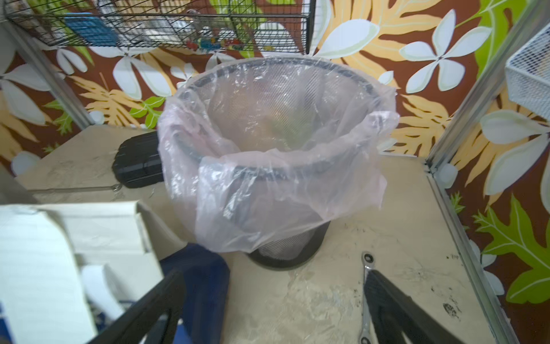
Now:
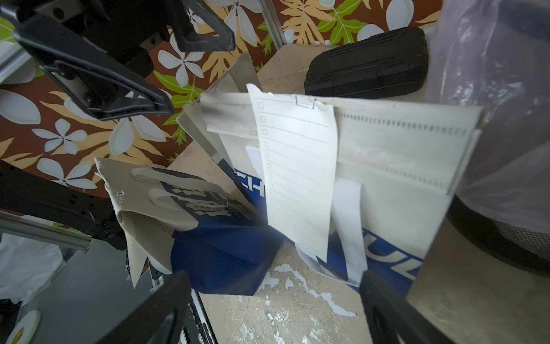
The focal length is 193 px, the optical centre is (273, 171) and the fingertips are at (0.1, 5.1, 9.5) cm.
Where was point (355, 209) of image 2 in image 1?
[104, 288]
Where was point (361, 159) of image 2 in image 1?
[90, 246]
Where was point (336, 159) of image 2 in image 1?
[72, 252]
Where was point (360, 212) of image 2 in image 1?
[110, 289]
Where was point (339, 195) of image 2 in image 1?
[88, 280]
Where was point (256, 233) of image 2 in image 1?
out of view
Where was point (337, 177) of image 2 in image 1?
[81, 266]
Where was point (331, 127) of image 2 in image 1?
[54, 227]
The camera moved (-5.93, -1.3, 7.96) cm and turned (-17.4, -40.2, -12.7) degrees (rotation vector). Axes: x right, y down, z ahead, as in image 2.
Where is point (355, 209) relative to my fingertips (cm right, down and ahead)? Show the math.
In image 1: (104, 288)
Lens distortion: small
Without the rotation = (104, 288) rotated by (17.4, 40.2, 12.7) degrees = (267, 185)
Parallax in x = 267 - 355 = -88 px
Pixels from centre = 267 - 273 = -6 px
Depth = (focal length * move right - pixels from centre * move ahead) / parallax = (193 * (-5.93) - (-6) * 7.96) / (-88) = (-1144.49 - (-47.76)) / (-88) = -1096.73 / (-88) = 12.5 cm
Right of the camera = (x - centre x) * depth / focal length = (355 - 273) * 12.5 / 193 = 5.3 cm
Down from the camera = (y - centre y) * depth / focal length = (209 - 171) * 12.5 / 193 = 2.5 cm
From the fingertips = (right, down, depth) - fingertips = (5.3, 2.5, 12.5) - (0.1, 5.1, 9.5) = (5.2, -2.6, 3.0) cm
Is that point where the fingertips would close? no
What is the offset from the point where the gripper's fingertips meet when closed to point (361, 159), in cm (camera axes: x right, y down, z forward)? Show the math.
In image 1: (90, 246)
Lens distortion: small
Without the rotation = (90, 246) rotated by (17.4, 40.2, 12.7) degrees = (262, 155)
Parallax in x = 262 - 361 = -99 px
Pixels from centre = 262 - 273 = -11 px
Depth = (focal length * move right - pixels from centre * move ahead) / parallax = (193 * (-5.93) - (-11) * 7.96) / (-99) = (-1144.49 - (-87.56)) / (-99) = -1056.93 / (-99) = 10.7 cm
Right of the camera = (x - centre x) * depth / focal length = (361 - 273) * 10.7 / 193 = 4.9 cm
Down from the camera = (y - centre y) * depth / focal length = (159 - 171) * 10.7 / 193 = -0.7 cm
From the fingertips = (right, down, depth) - fingertips = (4.9, -0.7, 10.7) - (0.1, 5.1, 9.5) = (4.8, -5.8, 1.2) cm
Is that point where the fingertips would close? no
